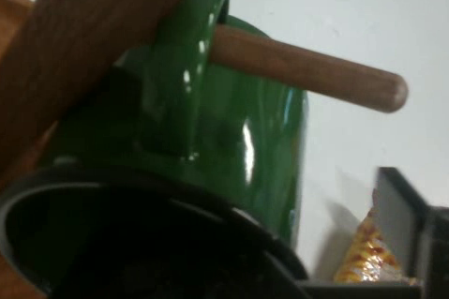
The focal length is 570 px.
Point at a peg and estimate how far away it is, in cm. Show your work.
Position in the image: (313, 75)
Edge pixels: (214, 43), (407, 98)
Span in the image = √((407 - 214)² + (98 - 43)²) = 201 px
Real span ≈ 4.5 cm
Distance = focal length × real span / span in the image = 570 × 4.5 / 201 = 12.8 cm
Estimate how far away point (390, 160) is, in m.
0.389
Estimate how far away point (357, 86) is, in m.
0.126
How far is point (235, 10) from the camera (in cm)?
36.3
